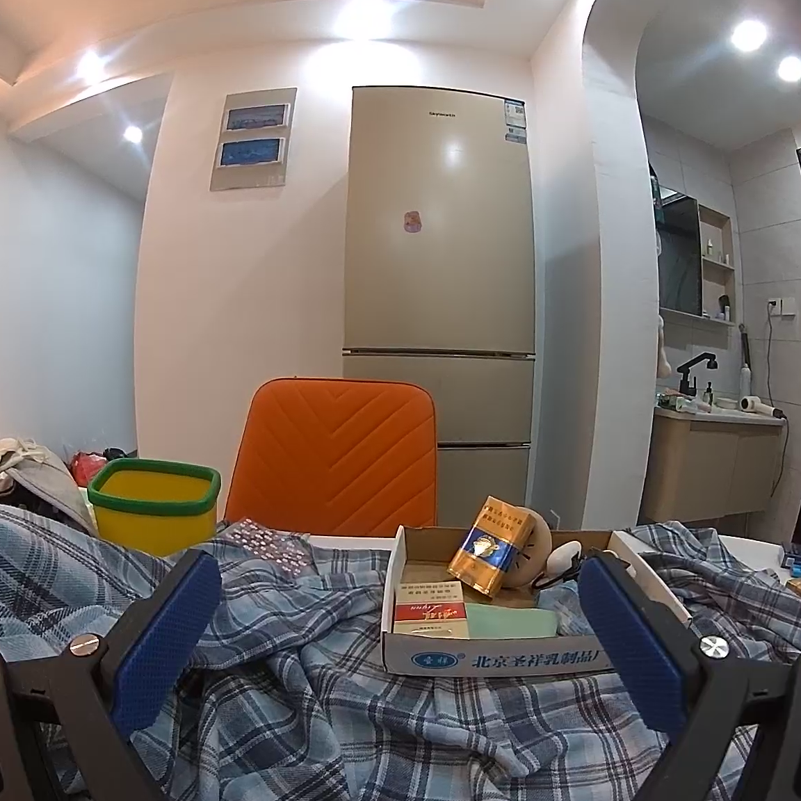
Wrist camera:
Q: Tell me how long the gold-and-blue carton is, end to end.
A: 85 mm
Q: I'd like the distance from the camera to the cardboard box near (x=423, y=551).
A: 437 mm
Q: i need the depth for the fridge
A: 1042 mm
